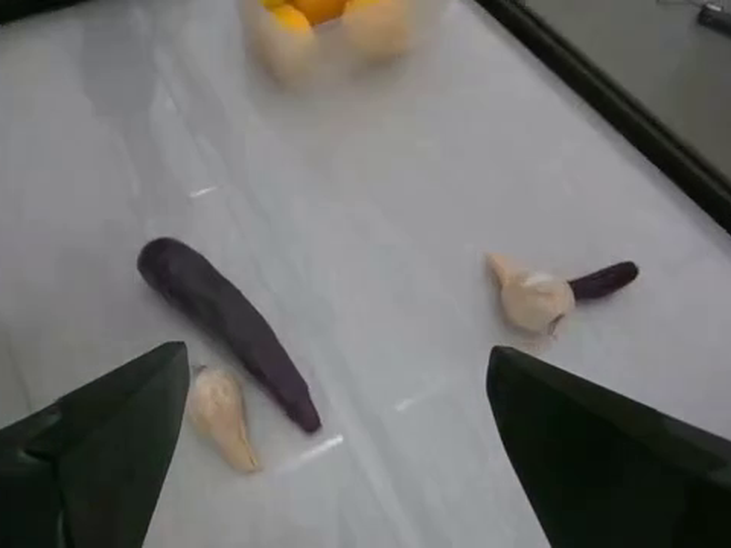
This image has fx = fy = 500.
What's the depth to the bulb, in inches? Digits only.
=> 11.1
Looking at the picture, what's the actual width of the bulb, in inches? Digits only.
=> 1.2
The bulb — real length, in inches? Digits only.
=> 2.3
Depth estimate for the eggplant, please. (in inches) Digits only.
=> 12.2
